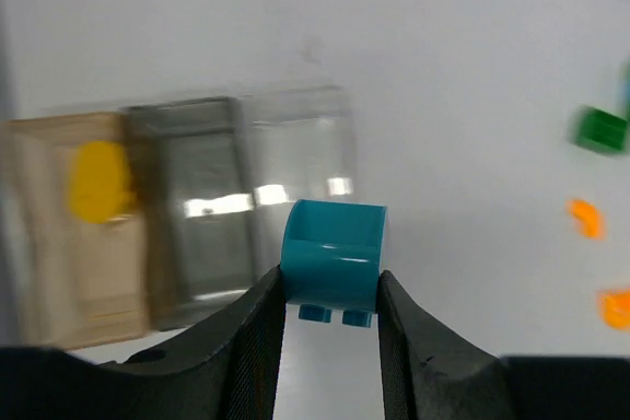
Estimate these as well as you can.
Q1. If I'm looking through this camera, how far away is the containers at [197, 257], in cm?
A1. 36.7 centimetres

Q2. Tell me how wide the teal lego at [334, 249] is. I need it in cm.
A2. 3.2 centimetres

Q3. Where along the depth axis is the teal lego at [334, 249], counting from the camera, in cm?
A3. 13.7 centimetres

